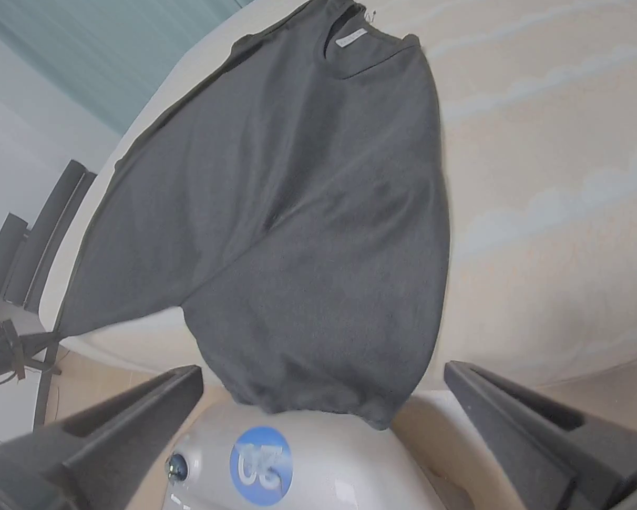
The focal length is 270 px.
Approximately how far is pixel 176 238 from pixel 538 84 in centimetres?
29.4

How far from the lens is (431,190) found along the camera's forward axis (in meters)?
0.12

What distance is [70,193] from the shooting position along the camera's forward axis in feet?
5.30

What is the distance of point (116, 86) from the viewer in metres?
1.62

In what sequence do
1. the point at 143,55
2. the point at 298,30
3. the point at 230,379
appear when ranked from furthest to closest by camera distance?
the point at 143,55, the point at 298,30, the point at 230,379

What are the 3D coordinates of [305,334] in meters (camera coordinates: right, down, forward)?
(-0.006, 0.039, 0.131)

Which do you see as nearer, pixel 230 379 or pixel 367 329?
pixel 367 329

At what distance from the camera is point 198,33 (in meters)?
1.30

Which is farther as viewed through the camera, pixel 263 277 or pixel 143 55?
pixel 143 55

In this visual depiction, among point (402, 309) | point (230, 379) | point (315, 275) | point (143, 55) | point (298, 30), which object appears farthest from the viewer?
point (143, 55)

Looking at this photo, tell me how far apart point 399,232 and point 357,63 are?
17.7cm

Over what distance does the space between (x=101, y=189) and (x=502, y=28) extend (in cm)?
87.1

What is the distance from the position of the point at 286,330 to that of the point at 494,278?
0.325 ft

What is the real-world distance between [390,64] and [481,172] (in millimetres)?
128

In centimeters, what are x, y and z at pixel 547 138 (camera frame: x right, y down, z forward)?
(11.3, -5.5, 10.1)

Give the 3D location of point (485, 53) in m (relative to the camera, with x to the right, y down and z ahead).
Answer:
(0.117, -0.137, 0.141)

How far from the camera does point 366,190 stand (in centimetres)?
13.8

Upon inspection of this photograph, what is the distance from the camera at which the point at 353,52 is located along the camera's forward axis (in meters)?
0.21

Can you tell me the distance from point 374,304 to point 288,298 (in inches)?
1.75

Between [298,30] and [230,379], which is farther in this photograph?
[298,30]

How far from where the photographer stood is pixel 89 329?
0.29m

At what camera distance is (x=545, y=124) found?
0.341 feet

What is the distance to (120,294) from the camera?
0.854 ft
